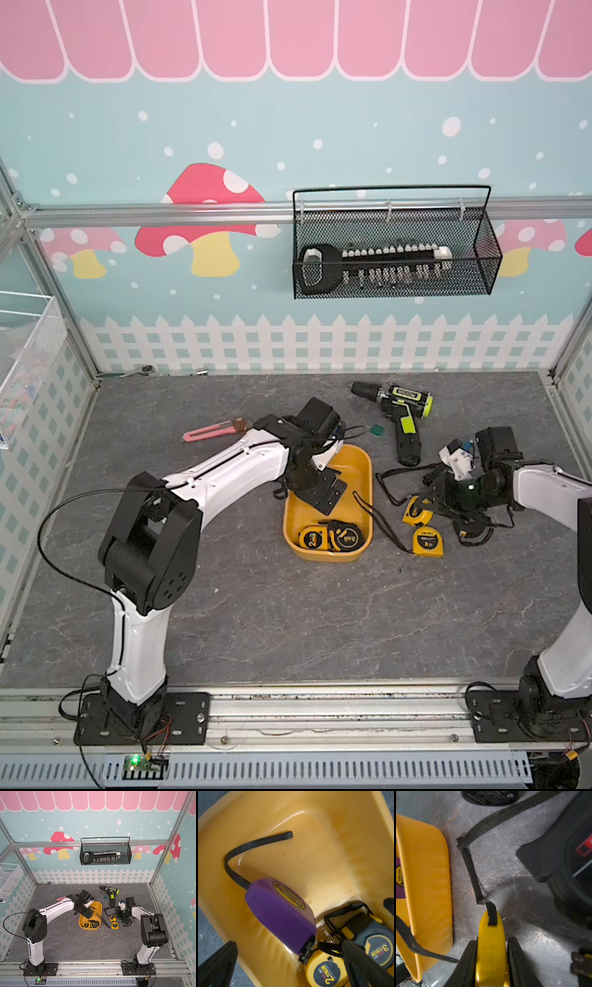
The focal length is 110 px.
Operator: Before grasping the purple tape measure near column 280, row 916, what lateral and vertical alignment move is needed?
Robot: left by 0.5 cm / up by 2.7 cm
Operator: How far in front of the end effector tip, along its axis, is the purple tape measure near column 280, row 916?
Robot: 0.7 cm
